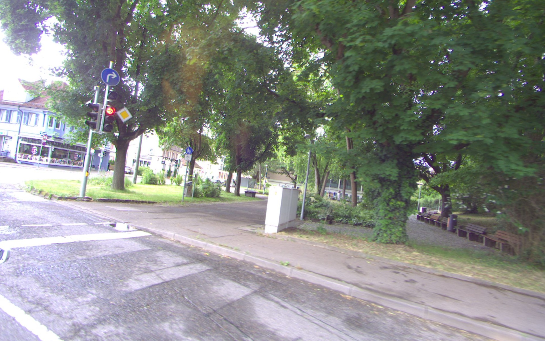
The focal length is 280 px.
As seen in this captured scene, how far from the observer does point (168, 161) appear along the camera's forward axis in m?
61.3

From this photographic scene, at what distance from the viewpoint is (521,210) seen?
7161mm

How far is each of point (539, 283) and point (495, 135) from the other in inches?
117

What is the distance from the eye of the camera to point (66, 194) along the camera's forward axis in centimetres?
1038

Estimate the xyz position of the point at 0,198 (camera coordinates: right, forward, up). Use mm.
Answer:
(-8428, 8653, -602)

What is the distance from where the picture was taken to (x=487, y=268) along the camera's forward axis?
6654 millimetres

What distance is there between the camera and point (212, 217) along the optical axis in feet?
34.5

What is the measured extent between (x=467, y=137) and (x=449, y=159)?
111 inches

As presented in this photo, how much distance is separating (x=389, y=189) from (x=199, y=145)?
2503cm

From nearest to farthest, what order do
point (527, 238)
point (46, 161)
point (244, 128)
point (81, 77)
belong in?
point (527, 238)
point (81, 77)
point (244, 128)
point (46, 161)

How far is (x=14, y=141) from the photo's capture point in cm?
3682

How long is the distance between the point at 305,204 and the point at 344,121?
7506 millimetres

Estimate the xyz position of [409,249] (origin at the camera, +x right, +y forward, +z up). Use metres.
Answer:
(3.73, 7.69, -1.89)

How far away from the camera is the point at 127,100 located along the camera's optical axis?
46.0 ft

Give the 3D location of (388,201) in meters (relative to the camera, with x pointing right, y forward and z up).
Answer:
(3.31, 8.10, -0.66)

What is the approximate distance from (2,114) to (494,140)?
5229cm

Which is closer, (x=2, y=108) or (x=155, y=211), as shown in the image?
(x=155, y=211)

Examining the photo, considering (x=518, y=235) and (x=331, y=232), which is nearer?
(x=518, y=235)

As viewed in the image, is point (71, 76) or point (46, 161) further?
point (46, 161)

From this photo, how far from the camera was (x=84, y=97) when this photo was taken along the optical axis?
44.4 ft

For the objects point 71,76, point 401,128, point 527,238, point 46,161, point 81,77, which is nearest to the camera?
point 401,128

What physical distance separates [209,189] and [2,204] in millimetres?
13966

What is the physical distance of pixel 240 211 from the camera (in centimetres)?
1448
